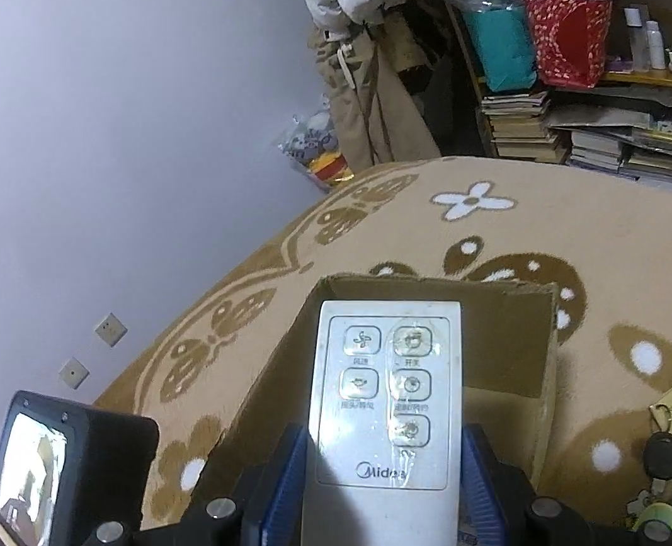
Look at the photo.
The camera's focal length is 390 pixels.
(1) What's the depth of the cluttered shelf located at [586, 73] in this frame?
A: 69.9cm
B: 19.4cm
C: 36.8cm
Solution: A
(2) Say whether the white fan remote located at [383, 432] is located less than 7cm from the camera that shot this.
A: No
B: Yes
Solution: A
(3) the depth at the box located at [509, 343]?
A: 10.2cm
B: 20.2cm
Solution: B
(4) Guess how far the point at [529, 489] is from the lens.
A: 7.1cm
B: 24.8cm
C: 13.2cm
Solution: A
